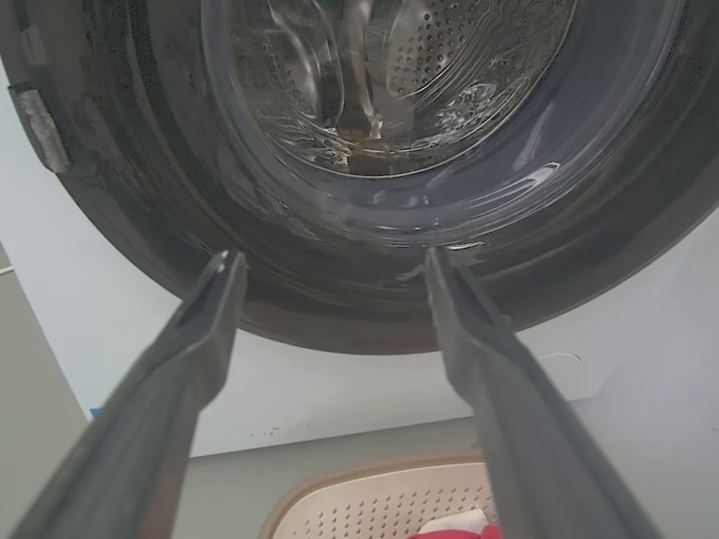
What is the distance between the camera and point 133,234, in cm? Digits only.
29.8
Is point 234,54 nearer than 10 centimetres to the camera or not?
no
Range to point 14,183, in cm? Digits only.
28.9
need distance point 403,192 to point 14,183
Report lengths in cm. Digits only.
28.3
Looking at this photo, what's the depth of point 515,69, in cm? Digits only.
36.1
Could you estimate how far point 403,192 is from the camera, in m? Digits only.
0.392
